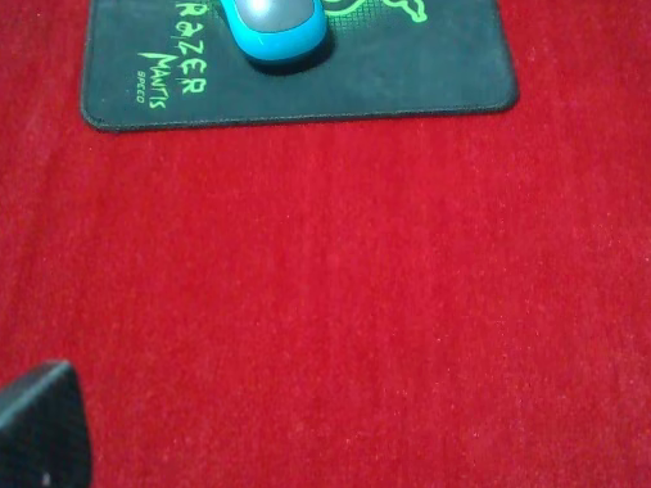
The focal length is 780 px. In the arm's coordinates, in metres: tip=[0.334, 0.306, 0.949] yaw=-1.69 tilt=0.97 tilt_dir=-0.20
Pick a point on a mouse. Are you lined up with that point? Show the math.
Mouse: pixel (272, 7)
Where the gripper would land if lowered straight down: below the picture
Offset right in the picture ~ -0.038 m
Offset up in the picture ~ 0.287 m
Picture right, in the arm's axes = (cos(yaw), sin(yaw)) = (cos(-1.69), sin(-1.69)) = (-0.119, -0.993)
Picture up, in the arm's axes = (-sin(yaw), cos(yaw)) = (0.993, -0.119)
Move = offset right * picture right + offset up * picture up = -0.038 * (-0.119, -0.993) + 0.287 * (0.993, -0.119) = (0.290, 0.004) m
Target = tip + move = (0.334, 0.306) + (0.290, 0.004) = (0.624, 0.310) m
Distance to move = sqrt(0.290**2 + 0.004**2) = 0.290 m
Lined up (within 0.02 m)? 0.290 >= 0.02, so no
